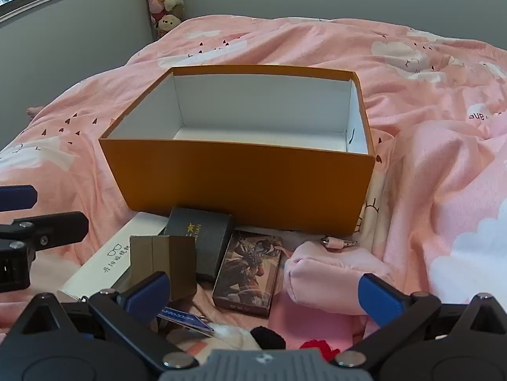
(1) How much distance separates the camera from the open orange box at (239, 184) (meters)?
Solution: 0.301m.
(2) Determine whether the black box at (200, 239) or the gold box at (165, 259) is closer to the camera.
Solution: The gold box.
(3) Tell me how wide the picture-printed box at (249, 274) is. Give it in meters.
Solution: 0.059m.
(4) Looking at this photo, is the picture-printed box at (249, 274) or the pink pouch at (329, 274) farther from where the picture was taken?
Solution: The picture-printed box.
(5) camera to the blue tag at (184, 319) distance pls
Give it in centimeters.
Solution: 20.7cm.
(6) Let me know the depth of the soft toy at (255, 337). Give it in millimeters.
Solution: 224mm.
